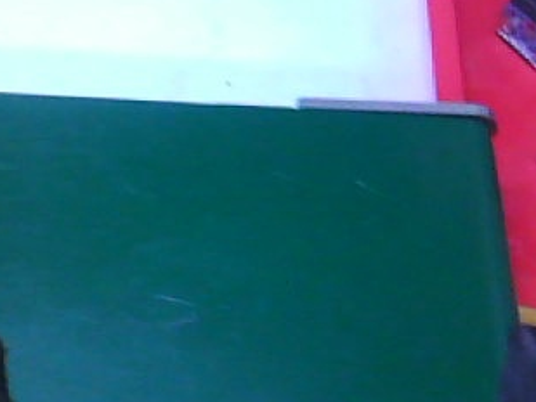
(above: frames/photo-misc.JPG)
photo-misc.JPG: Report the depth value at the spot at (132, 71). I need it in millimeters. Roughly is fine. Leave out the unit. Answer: 417
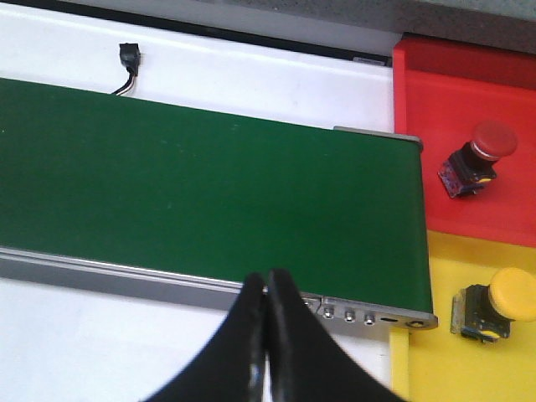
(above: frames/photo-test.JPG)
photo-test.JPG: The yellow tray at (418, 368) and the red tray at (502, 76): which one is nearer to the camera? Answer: yellow tray
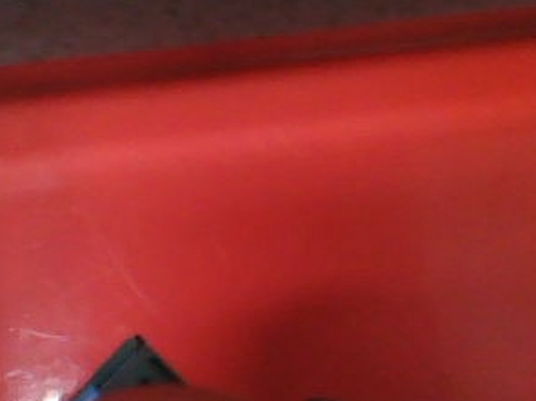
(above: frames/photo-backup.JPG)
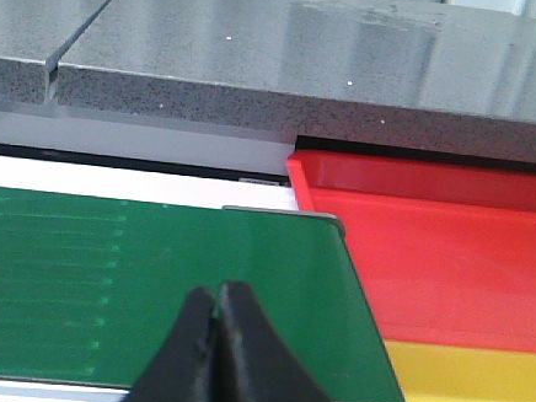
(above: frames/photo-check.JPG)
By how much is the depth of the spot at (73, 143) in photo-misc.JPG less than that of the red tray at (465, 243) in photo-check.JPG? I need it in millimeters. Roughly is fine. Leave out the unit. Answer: 215
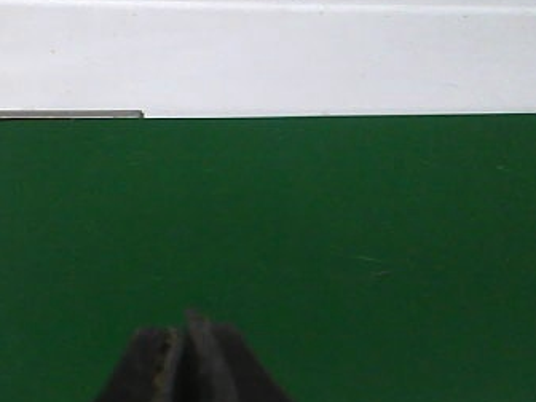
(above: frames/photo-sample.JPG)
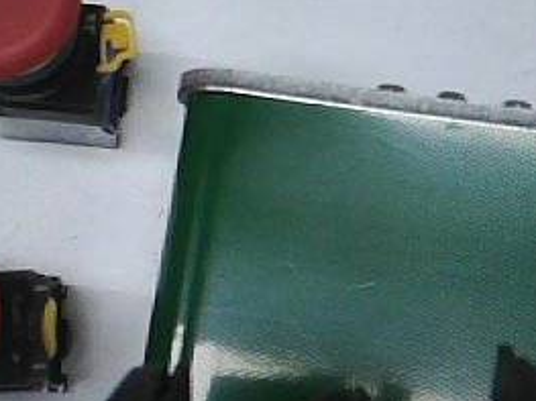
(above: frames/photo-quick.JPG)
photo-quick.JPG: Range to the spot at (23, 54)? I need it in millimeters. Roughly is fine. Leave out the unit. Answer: 214
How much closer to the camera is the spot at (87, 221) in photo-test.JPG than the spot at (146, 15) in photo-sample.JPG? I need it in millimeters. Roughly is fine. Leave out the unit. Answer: 223
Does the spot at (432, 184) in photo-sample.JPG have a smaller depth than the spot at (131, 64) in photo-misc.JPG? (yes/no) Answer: yes
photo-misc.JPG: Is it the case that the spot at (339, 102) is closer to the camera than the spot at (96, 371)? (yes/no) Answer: no
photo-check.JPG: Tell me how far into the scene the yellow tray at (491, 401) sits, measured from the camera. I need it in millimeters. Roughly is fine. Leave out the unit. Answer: 370
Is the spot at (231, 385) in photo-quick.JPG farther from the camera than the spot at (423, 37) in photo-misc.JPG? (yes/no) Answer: no
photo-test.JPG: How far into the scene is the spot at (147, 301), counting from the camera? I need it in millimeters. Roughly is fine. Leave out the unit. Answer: 338
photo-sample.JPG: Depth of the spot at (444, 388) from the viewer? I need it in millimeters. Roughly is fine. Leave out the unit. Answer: 296
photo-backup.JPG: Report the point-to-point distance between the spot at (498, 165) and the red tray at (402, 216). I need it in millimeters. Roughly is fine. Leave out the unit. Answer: 32
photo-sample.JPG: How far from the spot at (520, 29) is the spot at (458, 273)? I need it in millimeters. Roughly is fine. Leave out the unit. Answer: 268
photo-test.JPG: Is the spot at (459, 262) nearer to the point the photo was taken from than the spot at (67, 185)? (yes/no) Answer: no
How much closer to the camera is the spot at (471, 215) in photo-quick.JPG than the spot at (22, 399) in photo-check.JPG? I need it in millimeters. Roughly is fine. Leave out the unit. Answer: 31
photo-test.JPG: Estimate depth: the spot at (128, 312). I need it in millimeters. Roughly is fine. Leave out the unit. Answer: 333
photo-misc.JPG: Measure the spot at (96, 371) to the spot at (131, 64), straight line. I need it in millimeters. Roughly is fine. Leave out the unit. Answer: 186
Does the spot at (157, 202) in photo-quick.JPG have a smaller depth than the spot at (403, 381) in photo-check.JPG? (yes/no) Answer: yes
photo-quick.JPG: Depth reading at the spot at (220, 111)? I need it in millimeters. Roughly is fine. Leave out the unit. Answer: 214
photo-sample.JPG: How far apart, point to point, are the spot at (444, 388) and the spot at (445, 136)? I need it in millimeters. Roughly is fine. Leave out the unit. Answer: 129
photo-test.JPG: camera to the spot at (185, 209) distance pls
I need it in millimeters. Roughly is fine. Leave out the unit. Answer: 307
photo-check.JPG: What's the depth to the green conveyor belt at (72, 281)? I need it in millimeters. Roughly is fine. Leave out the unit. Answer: 295
